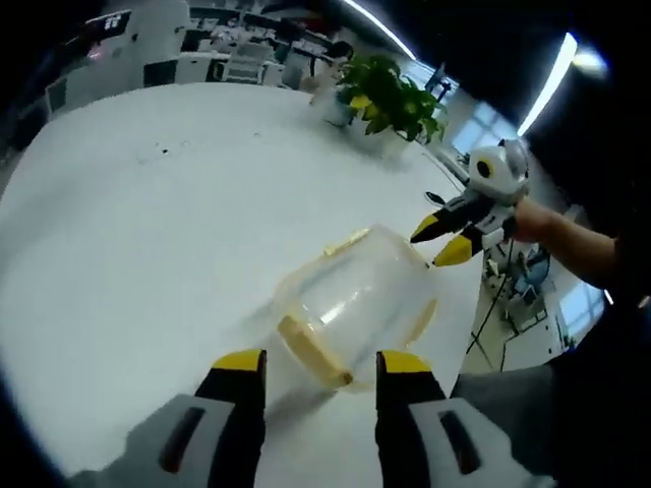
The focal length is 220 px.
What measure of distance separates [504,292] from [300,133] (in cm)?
364.4

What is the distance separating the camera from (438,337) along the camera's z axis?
28.6cm

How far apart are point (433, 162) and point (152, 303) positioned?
1.57 meters

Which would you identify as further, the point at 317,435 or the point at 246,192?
the point at 246,192

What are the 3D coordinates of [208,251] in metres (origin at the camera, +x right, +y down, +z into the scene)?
(-0.125, -0.001, 0.211)

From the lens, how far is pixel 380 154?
1.972 ft

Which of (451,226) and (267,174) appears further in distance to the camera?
(267,174)

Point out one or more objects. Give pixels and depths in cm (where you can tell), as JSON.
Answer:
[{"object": "potted green plant", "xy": [392, 97], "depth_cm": 45.4}, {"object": "white table", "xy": [153, 235], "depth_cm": 18.7}, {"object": "clear plastic container", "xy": [356, 300]}]

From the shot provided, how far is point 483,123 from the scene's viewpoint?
131.78 inches

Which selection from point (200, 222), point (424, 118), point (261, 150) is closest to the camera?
point (200, 222)

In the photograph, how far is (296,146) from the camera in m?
0.45

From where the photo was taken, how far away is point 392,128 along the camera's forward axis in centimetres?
53.9

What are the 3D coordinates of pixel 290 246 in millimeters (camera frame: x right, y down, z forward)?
(-40, -8, 266)

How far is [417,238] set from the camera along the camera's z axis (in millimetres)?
260

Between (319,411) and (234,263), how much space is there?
0.571 ft

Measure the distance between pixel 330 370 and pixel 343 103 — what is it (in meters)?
0.77

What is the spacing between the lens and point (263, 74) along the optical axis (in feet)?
6.61

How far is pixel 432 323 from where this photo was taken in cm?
29.8
